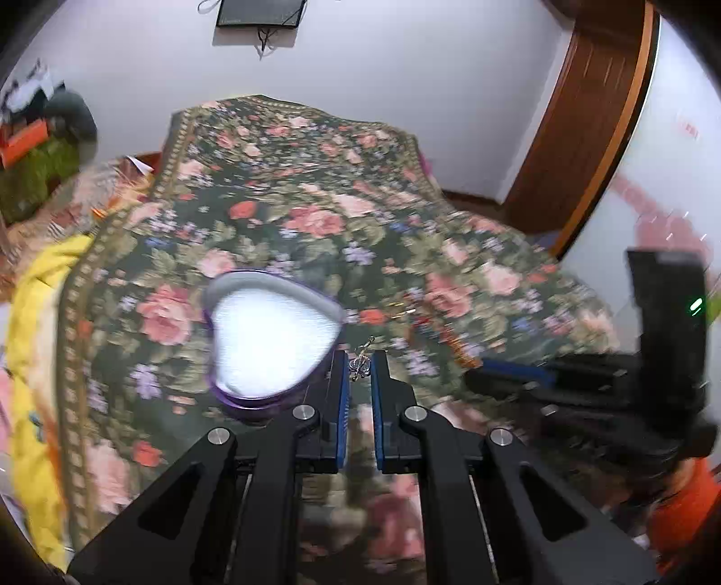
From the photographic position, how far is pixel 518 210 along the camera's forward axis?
1889 mm

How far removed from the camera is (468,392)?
0.196 metres

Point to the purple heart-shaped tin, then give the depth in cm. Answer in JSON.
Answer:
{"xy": [271, 342], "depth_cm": 16.2}

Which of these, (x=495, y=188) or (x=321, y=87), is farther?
(x=495, y=188)

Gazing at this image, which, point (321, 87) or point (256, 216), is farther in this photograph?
point (321, 87)

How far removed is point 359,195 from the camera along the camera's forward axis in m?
0.349

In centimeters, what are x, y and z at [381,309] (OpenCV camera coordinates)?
(1.7, 1.7, 24.1)

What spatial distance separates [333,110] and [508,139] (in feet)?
4.494

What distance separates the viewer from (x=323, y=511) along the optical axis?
110mm

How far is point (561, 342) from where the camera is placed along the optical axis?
0.658 feet

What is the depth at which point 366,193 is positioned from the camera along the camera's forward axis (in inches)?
15.33

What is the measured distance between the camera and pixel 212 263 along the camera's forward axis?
217mm

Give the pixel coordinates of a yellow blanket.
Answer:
(32, 323)

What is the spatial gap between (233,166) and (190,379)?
469 millimetres

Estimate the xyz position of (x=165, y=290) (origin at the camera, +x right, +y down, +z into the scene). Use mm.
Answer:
(-155, 1, 179)

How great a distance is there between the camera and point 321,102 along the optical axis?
1200 mm

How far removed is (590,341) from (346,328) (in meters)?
0.245

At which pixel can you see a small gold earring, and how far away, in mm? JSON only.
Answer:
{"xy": [361, 362], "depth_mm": 193}

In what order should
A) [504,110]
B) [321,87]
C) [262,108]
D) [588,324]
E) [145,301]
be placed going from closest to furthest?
[145,301] → [588,324] → [262,108] → [321,87] → [504,110]

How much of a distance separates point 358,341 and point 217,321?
104 mm
